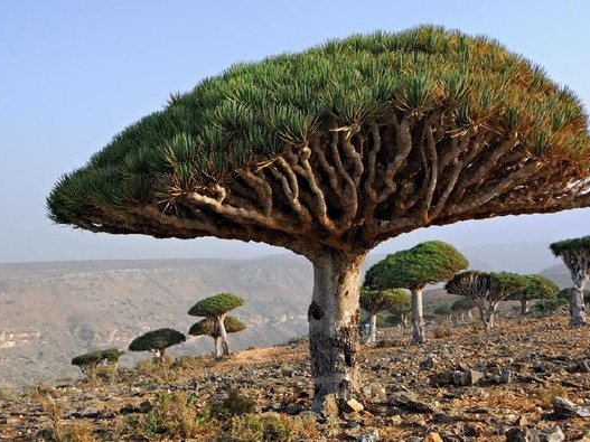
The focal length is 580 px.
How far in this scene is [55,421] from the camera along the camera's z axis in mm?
8521

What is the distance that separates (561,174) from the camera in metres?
8.36

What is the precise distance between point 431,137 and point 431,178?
59 centimetres

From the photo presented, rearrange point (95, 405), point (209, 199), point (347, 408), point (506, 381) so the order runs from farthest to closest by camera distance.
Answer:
1. point (95, 405)
2. point (506, 381)
3. point (347, 408)
4. point (209, 199)

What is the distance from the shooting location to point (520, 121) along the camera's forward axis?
7.19 m

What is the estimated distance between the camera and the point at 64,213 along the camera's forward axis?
29.9ft

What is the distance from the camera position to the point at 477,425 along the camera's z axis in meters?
7.01

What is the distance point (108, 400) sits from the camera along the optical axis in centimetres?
1401

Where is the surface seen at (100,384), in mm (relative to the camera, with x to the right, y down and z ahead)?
(-8244, 6932, 25196)

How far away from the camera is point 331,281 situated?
924cm

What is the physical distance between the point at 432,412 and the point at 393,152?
373 centimetres

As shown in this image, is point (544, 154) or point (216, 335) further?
point (216, 335)

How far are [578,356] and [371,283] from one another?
15.7 m

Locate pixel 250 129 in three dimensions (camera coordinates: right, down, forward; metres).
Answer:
(-0.55, -1.13, 7.20)

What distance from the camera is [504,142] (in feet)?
24.6

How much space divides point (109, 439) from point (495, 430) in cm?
505

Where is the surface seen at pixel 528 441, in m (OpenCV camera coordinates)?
(2.43, 2.29, 5.93)

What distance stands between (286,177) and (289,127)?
85cm

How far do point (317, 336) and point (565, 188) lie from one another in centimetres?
453

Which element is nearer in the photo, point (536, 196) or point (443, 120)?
point (443, 120)

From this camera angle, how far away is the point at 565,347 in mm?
16408

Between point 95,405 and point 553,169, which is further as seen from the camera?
point 95,405

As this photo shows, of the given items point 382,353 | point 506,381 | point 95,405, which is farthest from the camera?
point 382,353
